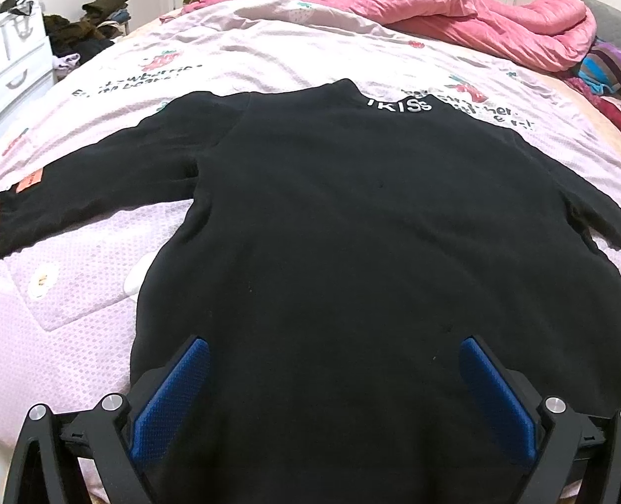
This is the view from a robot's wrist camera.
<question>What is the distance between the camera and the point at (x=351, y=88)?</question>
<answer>Approx. 0.355 metres.</answer>
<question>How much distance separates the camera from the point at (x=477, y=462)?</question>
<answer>Approx. 0.123 metres.</answer>
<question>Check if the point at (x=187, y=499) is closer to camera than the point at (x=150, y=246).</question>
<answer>Yes.</answer>
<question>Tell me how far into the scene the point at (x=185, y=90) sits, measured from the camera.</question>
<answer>Approx. 0.361 metres.</answer>
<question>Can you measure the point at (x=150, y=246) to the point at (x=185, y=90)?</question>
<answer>Approx. 0.279 metres.</answer>
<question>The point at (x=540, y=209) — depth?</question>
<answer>Approx. 0.255 metres.</answer>
